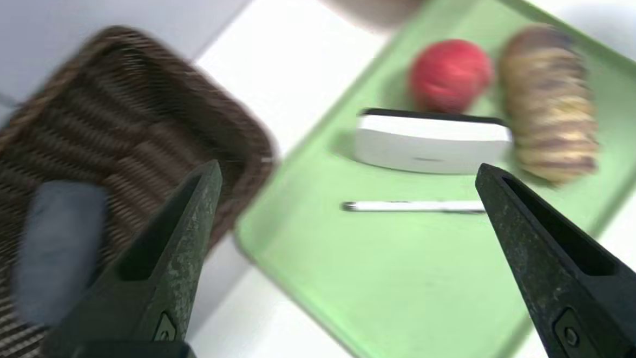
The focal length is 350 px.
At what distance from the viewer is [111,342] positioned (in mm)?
58

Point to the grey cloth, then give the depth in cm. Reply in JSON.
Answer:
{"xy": [59, 249], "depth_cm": 29.8}

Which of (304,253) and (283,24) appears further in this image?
(283,24)

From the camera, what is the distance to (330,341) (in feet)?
1.035

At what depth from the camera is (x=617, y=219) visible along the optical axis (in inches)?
12.27

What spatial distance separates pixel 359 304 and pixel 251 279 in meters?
0.105

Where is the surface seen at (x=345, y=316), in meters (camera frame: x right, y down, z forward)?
(0.025, 0.126, 0.317)

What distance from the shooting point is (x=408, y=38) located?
37.8 centimetres

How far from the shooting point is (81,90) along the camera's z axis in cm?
29.9

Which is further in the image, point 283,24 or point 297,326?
point 283,24

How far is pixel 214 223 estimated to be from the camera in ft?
0.821

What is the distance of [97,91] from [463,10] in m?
0.376

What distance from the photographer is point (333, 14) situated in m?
0.397

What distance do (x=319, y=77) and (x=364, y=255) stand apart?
0.636ft

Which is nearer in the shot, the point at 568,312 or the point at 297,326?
the point at 568,312

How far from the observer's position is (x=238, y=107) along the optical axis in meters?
0.267

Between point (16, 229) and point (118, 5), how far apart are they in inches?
8.99

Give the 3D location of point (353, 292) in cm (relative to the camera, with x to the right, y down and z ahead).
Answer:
(3.3, 10.5, 32.1)
